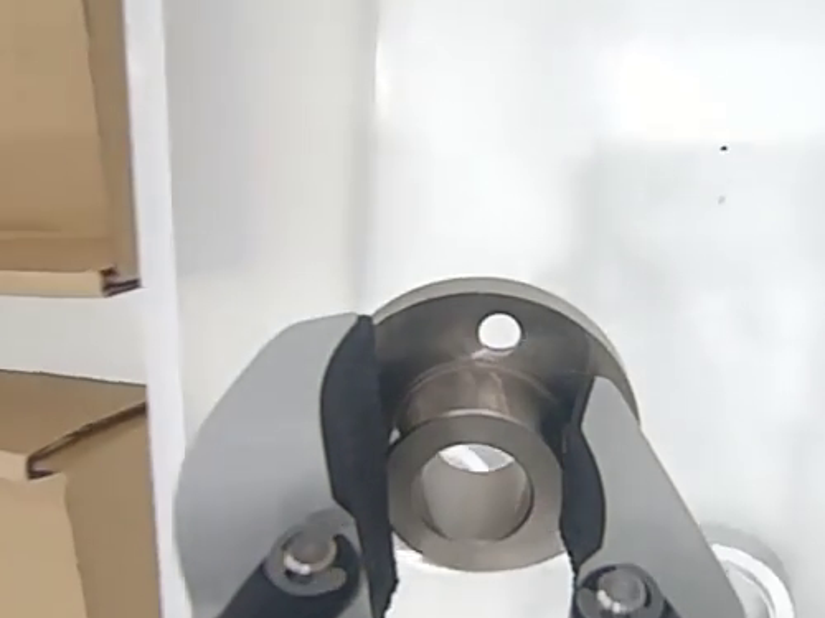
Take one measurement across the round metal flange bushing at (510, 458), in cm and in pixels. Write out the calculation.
True size ≈ 4.7 cm
Endpoints: (497, 281), (519, 565)
Size in the image = √((519 - 497)² + (565 - 281)²) = 285 px
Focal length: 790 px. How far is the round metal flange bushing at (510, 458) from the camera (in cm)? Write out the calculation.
Depth = focal length · true size / size in the image = 790 · 4.7 / 285 = 13.0 cm
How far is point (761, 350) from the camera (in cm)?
22.5
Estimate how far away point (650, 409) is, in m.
0.239
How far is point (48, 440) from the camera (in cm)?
23.3
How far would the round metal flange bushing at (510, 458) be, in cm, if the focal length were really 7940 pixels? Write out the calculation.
Depth = focal length · true size / size in the image = 7940 · 4.7 / 285 = 130.9 cm
